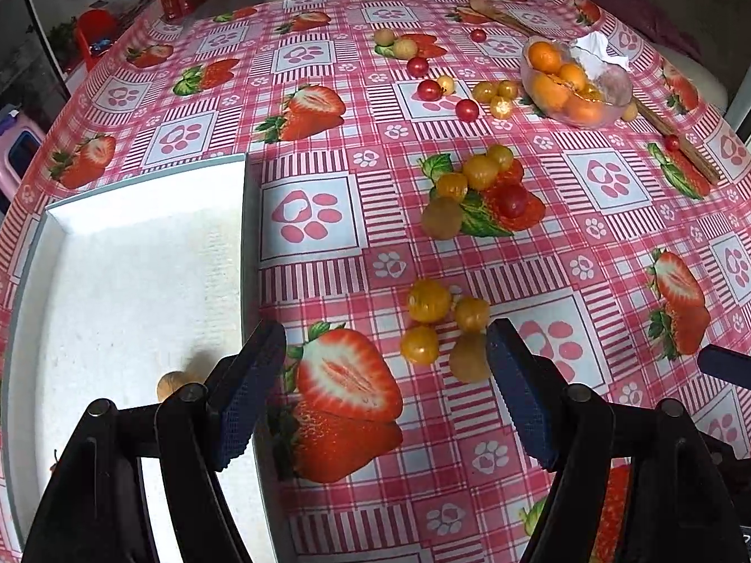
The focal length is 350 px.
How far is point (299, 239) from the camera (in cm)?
21.8
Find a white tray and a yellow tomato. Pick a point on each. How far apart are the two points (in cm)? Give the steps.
White tray: at (137, 285), depth ≈ 19.1 cm
Yellow tomato: at (430, 298), depth ≈ 17.7 cm
Difference across the image ≈ 19.3 cm
Depth difference = 19.1 - 17.7 = 1.4 cm
Straight-line distance = √(difference across the image² + depth difference²) = √(19.3² + 1.4²) = 19.4 cm
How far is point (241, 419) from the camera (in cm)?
7.4
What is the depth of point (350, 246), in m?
0.217
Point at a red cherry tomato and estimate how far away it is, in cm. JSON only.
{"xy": [466, 111], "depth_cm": 27.8}
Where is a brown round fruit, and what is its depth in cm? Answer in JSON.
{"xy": [470, 366], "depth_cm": 15.7}
